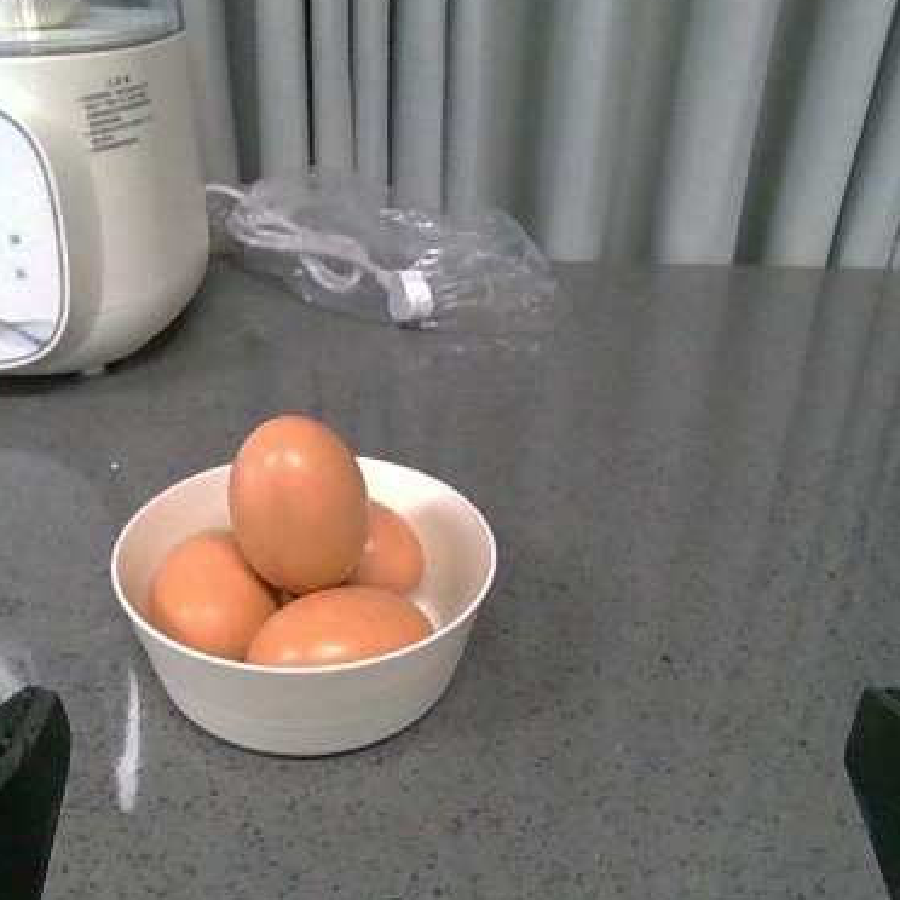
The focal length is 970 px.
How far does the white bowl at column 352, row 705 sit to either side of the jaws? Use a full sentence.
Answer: The lateral offset of the white bowl from the gripper fingertips is 11mm to the left.
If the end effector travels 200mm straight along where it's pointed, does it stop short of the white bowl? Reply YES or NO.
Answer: NO
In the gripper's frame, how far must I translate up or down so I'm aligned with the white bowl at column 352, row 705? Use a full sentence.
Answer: The up/down offset of the white bowl at column 352, row 705 from the tool axis, in the gripper's frame, is 116mm down.
